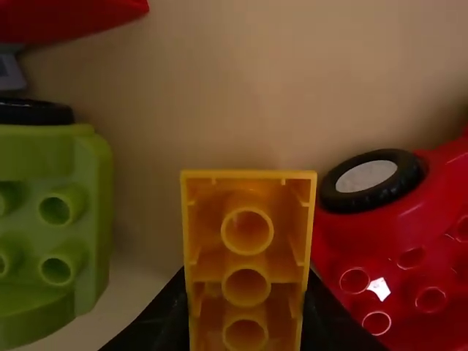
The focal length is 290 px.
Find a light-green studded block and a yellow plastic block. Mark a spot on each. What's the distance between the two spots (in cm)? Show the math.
Light-green studded block: pixel (62, 209), depth ≈ 7.4 cm
Yellow plastic block: pixel (246, 249), depth ≈ 7.0 cm
Gap across the image ≈ 4.9 cm
Depth gap = 7.4 − 7.0 = 0.4 cm
Total distance = √(gap across the image² + depth gap²) = √(4.9² + 0.4²) = 4.9 cm
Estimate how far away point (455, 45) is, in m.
0.08
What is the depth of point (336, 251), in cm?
7.9
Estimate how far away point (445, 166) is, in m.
0.07
